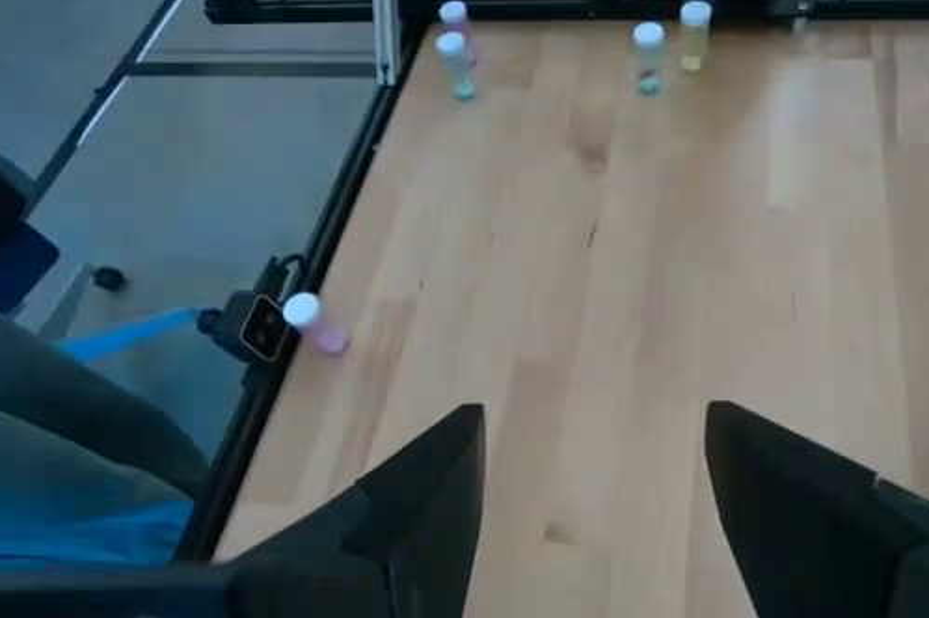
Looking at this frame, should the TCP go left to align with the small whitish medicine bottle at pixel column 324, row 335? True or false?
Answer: True
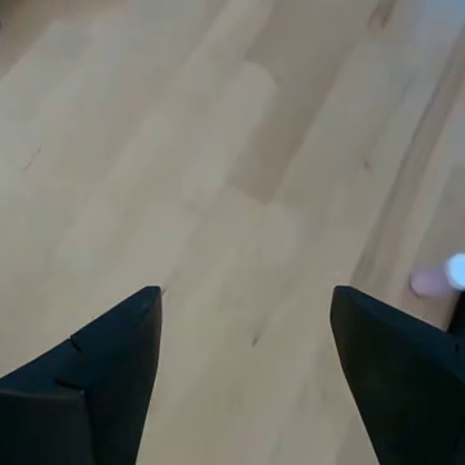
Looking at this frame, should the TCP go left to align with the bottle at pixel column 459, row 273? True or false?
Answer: False
